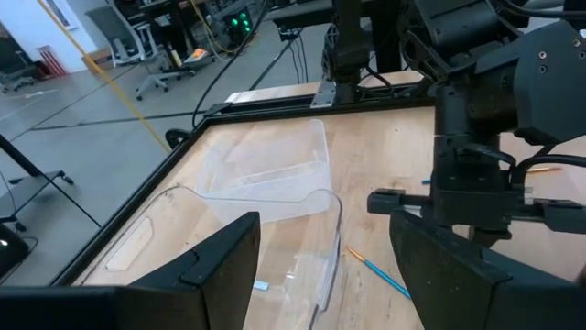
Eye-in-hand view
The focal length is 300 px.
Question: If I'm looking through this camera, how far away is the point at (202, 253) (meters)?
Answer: Approximately 0.072 meters.

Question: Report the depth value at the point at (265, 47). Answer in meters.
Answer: It's 4.506 meters away.

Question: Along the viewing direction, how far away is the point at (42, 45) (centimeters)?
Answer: About 559.1 centimeters from the camera.

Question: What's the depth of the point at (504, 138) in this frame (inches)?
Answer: I'd estimate 18.0 inches.

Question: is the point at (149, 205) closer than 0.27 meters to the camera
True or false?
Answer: False.

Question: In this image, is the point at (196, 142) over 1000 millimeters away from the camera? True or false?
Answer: False.

